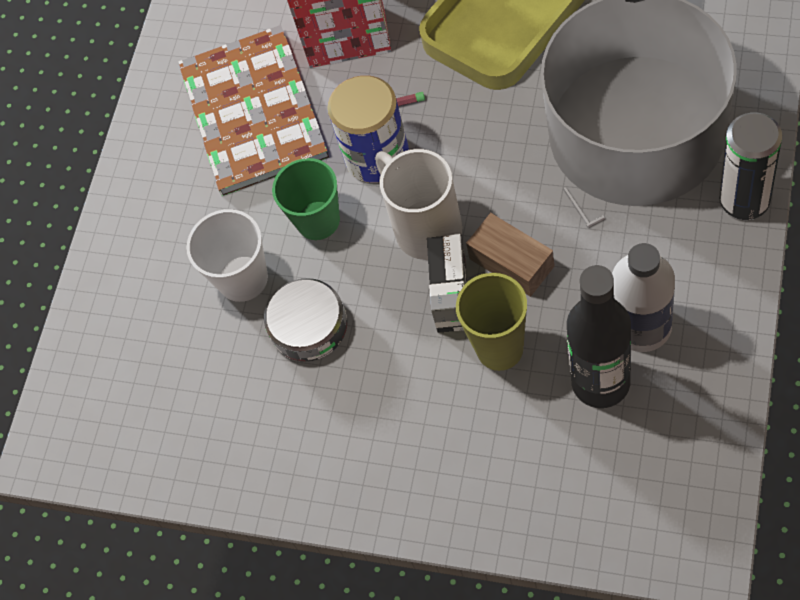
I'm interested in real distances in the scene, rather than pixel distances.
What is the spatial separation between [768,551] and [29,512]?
3.932 ft

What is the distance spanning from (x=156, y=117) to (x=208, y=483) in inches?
18.23

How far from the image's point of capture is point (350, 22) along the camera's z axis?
1.619m

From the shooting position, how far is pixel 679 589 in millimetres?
1361

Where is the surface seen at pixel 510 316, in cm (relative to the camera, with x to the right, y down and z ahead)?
(11.3, 1.7, 147.0)

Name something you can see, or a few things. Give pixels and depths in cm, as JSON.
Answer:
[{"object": "pot", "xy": [638, 98], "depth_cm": 159.9}, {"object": "can", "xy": [750, 165], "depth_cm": 141.6}]

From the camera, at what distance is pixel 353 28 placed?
1629 mm

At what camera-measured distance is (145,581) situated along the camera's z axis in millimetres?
2312

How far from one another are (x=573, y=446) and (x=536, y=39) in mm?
480

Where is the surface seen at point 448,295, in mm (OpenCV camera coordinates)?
(50, -5, 1467)

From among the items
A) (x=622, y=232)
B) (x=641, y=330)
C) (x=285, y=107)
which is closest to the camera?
(x=641, y=330)

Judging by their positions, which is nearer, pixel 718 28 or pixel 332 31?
pixel 718 28

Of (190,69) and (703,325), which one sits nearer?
(703,325)

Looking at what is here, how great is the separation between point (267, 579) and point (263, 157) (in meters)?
0.900

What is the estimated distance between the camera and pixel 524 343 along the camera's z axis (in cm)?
149.4

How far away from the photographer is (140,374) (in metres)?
1.541

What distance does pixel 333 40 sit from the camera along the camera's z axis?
5.392 feet

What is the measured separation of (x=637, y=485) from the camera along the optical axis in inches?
55.55
